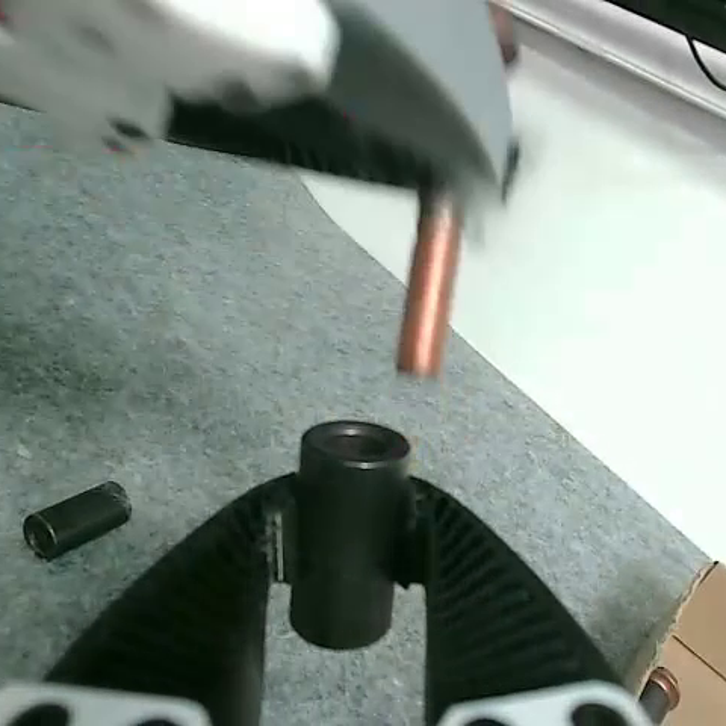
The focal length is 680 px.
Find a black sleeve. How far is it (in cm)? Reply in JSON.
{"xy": [350, 536], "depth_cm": 11.3}
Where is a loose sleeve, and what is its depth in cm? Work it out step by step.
Pixel: (74, 519)
Opposite edges: (66, 498), (87, 542)
Size in the image = sqrt((87 - 66)^2 + (542 - 498)^2) = 49 px
Actual size: about 1.8 cm
Depth = focal length * actual size / size in the image = 680 * 1.8 / 49 = 25.0 cm
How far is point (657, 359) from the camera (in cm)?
47.5
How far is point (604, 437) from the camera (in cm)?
50.3
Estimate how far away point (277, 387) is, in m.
0.394
